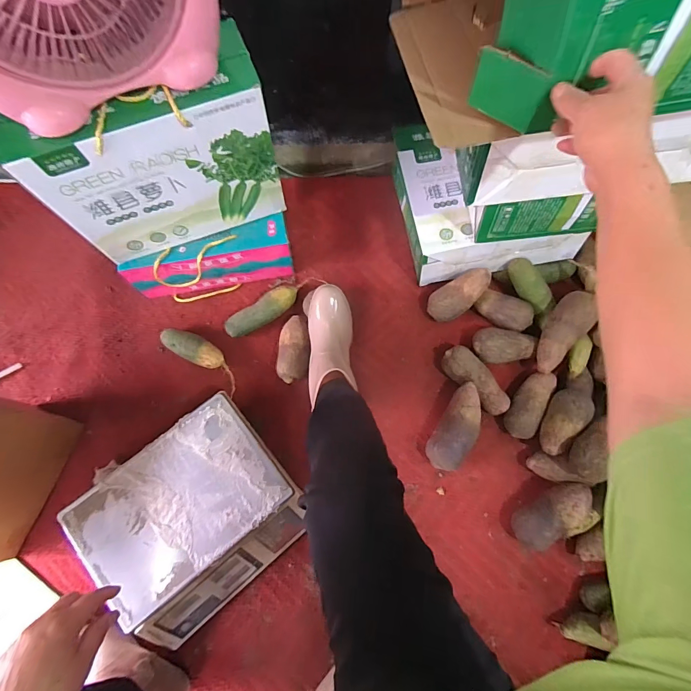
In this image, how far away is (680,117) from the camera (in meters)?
0.496

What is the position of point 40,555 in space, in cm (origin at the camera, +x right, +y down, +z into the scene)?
(-58.7, 40.6, 72.6)

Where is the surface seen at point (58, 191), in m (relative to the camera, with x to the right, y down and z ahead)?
(-0.420, -0.225, 0.550)

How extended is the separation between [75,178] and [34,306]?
47.8 cm

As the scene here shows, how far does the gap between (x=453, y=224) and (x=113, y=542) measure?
2.816ft

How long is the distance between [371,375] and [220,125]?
0.535 meters

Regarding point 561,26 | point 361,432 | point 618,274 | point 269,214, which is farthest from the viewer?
point 269,214

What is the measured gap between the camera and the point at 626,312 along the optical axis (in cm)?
28.3

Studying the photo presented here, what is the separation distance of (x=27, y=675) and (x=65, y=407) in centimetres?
60.6

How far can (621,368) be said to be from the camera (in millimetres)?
282

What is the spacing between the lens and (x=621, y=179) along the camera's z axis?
29.3cm

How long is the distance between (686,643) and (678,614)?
17 mm

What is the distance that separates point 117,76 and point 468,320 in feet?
2.452

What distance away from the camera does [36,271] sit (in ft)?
2.954

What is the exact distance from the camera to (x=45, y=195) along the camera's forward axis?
1.801 feet

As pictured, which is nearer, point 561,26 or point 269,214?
point 561,26

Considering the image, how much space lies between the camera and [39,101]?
1.543ft

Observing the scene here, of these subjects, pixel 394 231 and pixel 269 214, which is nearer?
pixel 269 214

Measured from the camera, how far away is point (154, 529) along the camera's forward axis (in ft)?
2.122

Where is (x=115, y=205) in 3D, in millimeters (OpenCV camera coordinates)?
(-375, -228, 615)

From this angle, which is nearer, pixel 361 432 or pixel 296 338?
pixel 361 432

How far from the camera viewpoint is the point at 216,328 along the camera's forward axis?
0.827 meters

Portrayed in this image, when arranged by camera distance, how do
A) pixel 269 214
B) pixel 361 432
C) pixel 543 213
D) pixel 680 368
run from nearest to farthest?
pixel 680 368, pixel 361 432, pixel 543 213, pixel 269 214
